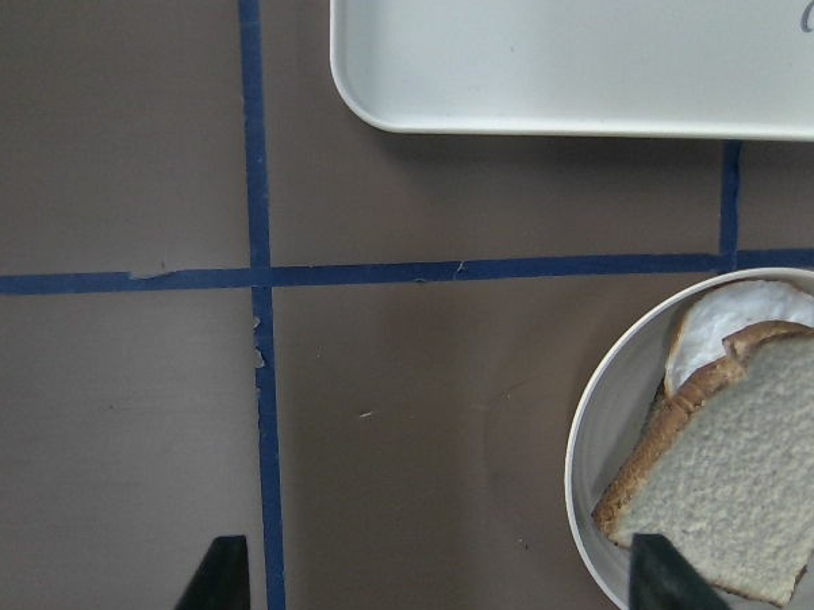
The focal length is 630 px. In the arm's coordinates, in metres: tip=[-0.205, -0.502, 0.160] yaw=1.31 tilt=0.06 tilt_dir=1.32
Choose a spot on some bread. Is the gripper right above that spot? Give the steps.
Bread: pixel (715, 476)
Where the gripper would land: (392, 402)
Gap right in the picture ≈ 0.153 m
Gap up in the picture ≈ -0.033 m
Picture right, in the arm's axes = (cos(yaw), sin(yaw)) = (cos(1.31), sin(1.31)) = (0.258, 0.966)
Picture up, in the arm's axes = (-sin(yaw), cos(yaw)) = (-0.966, 0.258)
Move = gap right × picture right + gap up × picture up = 0.153 × (0.258, 0.966) + (-0.033) × (-0.966, 0.258) = (0.071, 0.139) m
Goal = tip + move = (-0.205, -0.502) + (0.071, 0.139) = (-0.134, -0.363) m
Length of the move = √(0.071² + 0.139²) = 0.156 m
Lined up (within 0.02 m)? 0.156 ≥ 0.02, so no
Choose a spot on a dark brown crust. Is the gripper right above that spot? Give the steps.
Dark brown crust: pixel (722, 372)
Where the gripper would land: (392, 402)
Gap right in the picture ≈ 0.148 m
Gap up in the picture ≈ 0.020 m
Picture right, in the arm's axes = (cos(yaw), sin(yaw)) = (cos(1.31), sin(1.31)) = (0.258, 0.966)
Picture up, in the arm's axes = (-sin(yaw), cos(yaw)) = (-0.966, 0.258)
Move = gap right × picture right + gap up × picture up = 0.148 × (0.258, 0.966) + 0.020 × (-0.966, 0.258) = (0.019, 0.148) m
Goal = tip + move = (-0.205, -0.502) + (0.019, 0.148) = (-0.186, -0.354) m
Length of the move = √(0.019² + 0.148²) = 0.149 m
Lined up (within 0.02 m)? 0.149 ≥ 0.02, so no
